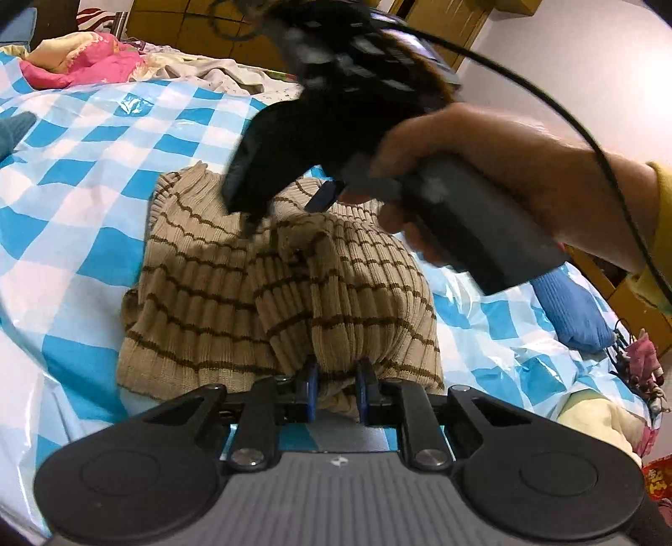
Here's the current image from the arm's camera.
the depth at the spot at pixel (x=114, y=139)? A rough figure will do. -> 11 inches.
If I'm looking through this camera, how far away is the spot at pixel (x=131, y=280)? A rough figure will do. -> 7 inches.
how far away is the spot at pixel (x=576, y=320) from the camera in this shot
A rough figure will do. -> 16 inches.
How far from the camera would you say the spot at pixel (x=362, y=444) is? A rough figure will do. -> 7 inches.
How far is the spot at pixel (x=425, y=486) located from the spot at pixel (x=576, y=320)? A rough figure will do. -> 20 inches.
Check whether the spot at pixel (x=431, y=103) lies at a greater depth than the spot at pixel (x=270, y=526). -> Yes.
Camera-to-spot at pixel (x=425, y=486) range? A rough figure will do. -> 2 inches.
